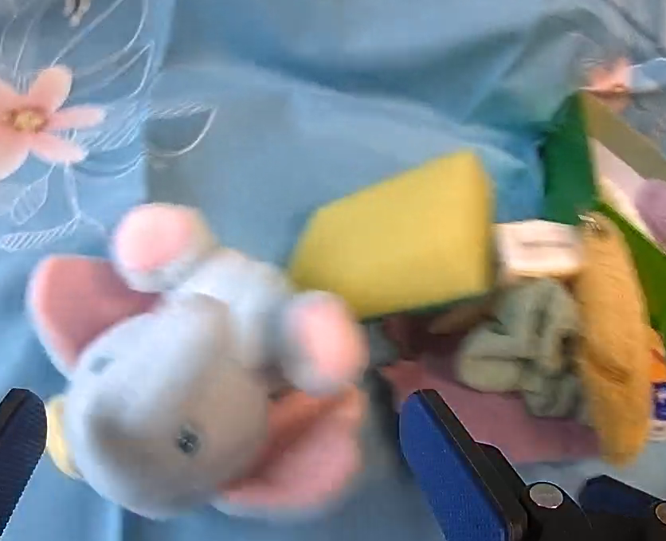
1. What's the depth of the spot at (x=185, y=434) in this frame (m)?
Approximately 0.121 m.
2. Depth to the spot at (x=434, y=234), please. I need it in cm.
It's about 17.4 cm away.
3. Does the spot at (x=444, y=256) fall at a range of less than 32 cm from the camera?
Yes.
